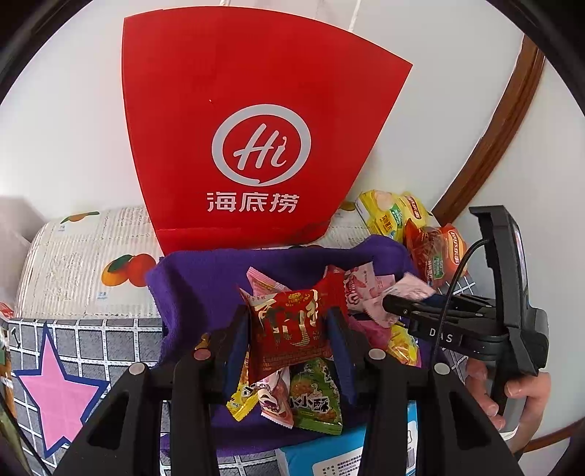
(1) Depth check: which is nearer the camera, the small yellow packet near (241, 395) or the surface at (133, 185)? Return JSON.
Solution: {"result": "small yellow packet near (241, 395)"}
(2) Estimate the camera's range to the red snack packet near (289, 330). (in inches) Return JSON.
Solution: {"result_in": 4.4}
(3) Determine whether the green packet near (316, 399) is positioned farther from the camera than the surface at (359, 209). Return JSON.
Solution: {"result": false}
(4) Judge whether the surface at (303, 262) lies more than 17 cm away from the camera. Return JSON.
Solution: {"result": true}
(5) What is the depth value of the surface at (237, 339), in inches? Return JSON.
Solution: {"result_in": 3.5}
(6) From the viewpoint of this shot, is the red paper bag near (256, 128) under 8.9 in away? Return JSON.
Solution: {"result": true}
